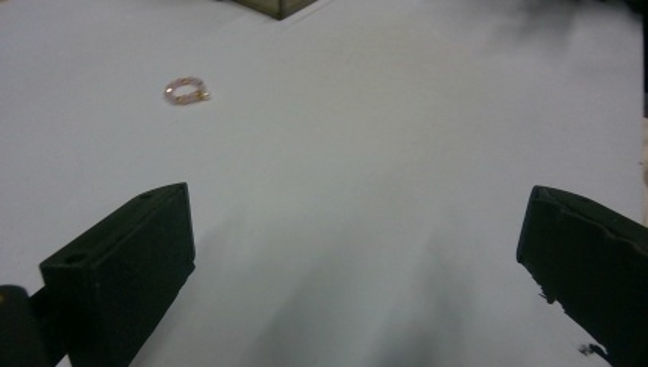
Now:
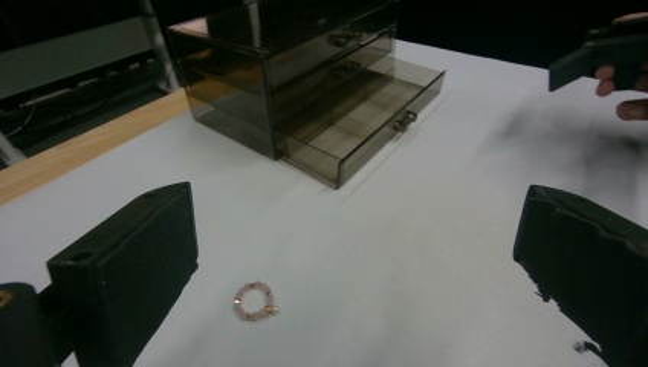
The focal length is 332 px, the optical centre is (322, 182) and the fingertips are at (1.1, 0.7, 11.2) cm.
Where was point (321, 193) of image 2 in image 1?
[262, 23]
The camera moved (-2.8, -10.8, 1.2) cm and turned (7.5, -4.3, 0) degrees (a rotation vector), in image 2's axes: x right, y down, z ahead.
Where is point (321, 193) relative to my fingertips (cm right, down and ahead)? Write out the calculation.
Same point in image 1: (262, 23)
Lens distortion: small
With the camera's turn undone = (262, 23) rotated by (-7.5, 4.3, 0) degrees = (290, 75)
Disparity in y = 75 - 193 = -118 px
Pixels from centre = 75 - 182 = -107 px
Depth = (focal length · move down - pixels from centre · move ahead) / disparity = (332 · (-10.8) - (-107) · 1.2) / (-118) = (-3585.6 - (-128.4)) / (-118) = -3457.2 / (-118) = 29.3 cm
Right of the camera = (x - centre x) · depth / focal length = (321 - 322) · 29.3 / 332 = -0.1 cm
Down from the camera = (y - centre y) · depth / focal length = (193 - 182) · 29.3 / 332 = 1.0 cm
From the fingertips = (right, down, depth) - fingertips = (-0.1, 1.0, 29.3) - (1.1, 0.7, 11.2) = (-1.2, 0.3, 18.1) cm
Is that point where the fingertips would close? no
